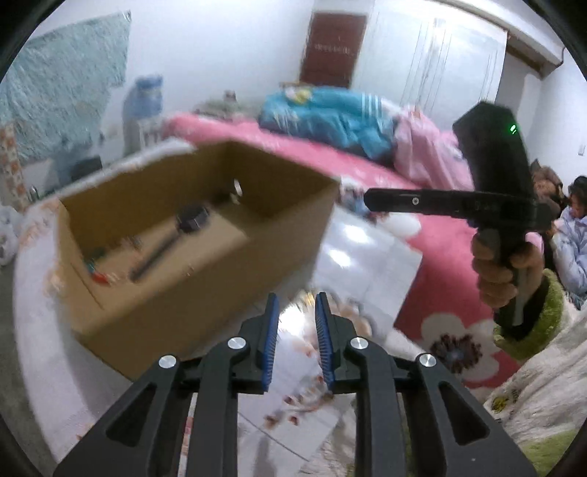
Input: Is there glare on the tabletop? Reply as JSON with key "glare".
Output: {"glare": true}
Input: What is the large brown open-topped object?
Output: It is a cardboard box.
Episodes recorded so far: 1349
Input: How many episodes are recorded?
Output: 1349 episodes
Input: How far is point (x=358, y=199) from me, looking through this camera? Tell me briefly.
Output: The z-distance from the camera to point (x=358, y=199) is 438 millimeters.
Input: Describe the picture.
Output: An open cardboard box with a few small items sits on a shiny, light floral-patterned table in a bedroom, while a hand on the right holds a black gripper device near a bed with pink bedding.
